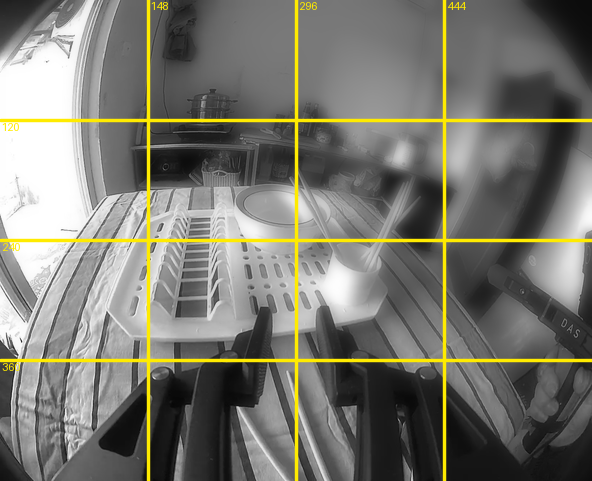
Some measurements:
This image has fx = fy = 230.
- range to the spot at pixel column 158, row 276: 0.25 m
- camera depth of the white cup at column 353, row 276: 0.27 m
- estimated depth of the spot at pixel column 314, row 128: 1.43 m
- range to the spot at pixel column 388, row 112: 1.39 m
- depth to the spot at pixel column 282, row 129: 1.42 m
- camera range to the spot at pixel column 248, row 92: 1.26 m
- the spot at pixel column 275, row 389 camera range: 0.20 m
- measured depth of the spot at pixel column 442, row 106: 1.32 m
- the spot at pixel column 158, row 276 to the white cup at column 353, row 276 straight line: 0.25 m
